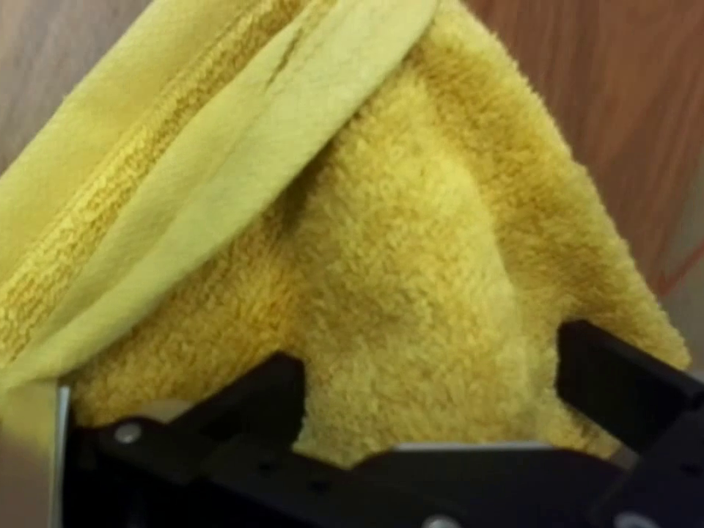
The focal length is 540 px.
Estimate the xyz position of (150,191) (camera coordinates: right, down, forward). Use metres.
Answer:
(-0.043, -0.016, 0.114)

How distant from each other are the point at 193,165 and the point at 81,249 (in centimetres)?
3.0

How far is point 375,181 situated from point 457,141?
2.4cm

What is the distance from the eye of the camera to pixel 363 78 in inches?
4.61

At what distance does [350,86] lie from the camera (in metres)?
0.117

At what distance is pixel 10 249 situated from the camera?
11.1cm

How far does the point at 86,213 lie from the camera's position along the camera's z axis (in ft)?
0.372

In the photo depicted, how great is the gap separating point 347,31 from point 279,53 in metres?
0.016

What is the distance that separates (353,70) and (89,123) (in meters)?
0.059

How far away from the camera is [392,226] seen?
122 mm

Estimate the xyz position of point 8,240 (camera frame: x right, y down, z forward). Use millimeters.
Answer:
(-74, -5, 112)

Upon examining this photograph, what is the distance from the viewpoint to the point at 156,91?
116mm

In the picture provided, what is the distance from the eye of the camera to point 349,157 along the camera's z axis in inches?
4.79

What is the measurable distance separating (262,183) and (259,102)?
18mm

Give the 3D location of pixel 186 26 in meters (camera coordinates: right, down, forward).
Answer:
(-0.036, -0.052, 0.117)

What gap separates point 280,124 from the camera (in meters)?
0.115

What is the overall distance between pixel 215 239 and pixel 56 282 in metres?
0.036

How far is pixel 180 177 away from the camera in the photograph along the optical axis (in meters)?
0.115
